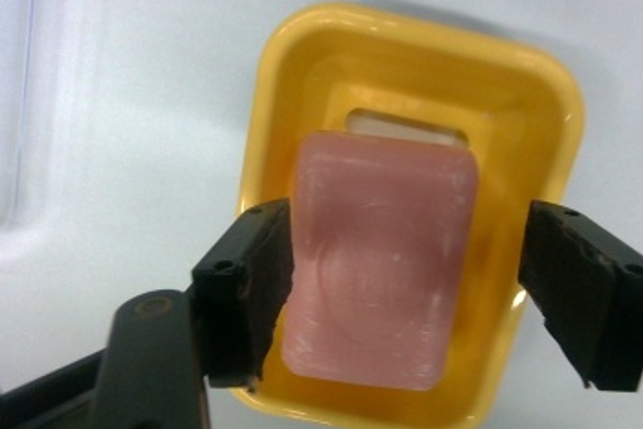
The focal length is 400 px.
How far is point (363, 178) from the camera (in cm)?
11.0
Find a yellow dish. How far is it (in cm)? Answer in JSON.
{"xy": [356, 59], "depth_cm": 12.1}
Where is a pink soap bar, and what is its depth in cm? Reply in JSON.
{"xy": [385, 189], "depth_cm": 11.0}
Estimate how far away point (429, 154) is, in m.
0.11
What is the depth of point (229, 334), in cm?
6.8
